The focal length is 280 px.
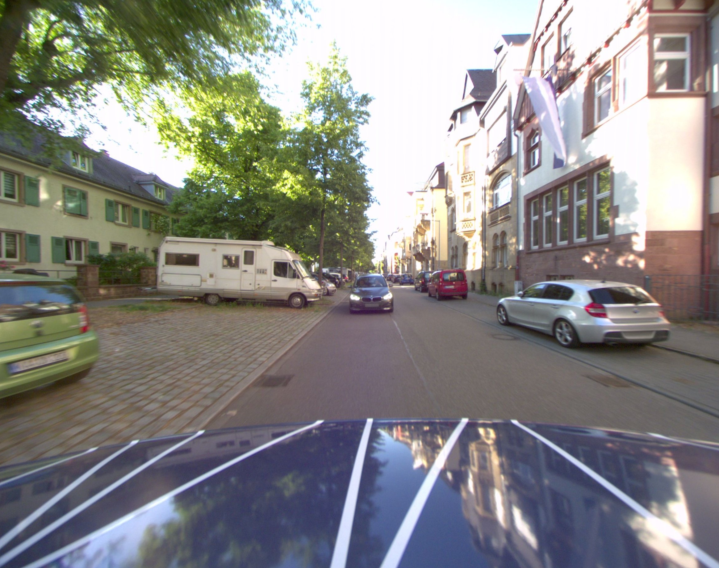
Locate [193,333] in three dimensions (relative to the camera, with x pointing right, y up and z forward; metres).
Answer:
(-4.47, -1.32, 7.79)

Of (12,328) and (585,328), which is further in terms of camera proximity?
(585,328)

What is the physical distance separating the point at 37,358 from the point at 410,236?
4905 cm

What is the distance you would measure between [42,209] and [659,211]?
25.2 m

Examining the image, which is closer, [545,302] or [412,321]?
[545,302]

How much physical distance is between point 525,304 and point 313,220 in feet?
37.1

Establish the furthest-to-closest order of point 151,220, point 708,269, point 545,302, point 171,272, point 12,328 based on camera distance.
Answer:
point 151,220
point 171,272
point 708,269
point 545,302
point 12,328

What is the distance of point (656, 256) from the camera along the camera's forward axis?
7562 millimetres

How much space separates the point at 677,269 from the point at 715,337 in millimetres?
2427

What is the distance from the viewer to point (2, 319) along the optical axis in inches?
127

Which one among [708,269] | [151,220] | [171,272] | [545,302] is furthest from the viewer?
[151,220]

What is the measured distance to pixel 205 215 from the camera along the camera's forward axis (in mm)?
17670

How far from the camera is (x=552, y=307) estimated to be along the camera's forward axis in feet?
20.0

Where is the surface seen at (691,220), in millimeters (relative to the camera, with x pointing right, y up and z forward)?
(9323, 1786, 7471)

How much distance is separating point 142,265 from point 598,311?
2009 centimetres

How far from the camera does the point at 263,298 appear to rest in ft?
40.0

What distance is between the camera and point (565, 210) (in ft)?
36.3

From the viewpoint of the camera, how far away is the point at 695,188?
24.3 ft

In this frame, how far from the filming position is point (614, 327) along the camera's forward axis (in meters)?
4.98

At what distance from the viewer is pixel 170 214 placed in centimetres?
2335

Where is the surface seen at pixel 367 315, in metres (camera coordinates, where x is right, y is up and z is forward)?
(0.35, -1.30, 11.43)

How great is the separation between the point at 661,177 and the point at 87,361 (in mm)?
13118

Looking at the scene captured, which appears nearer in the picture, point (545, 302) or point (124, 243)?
point (545, 302)
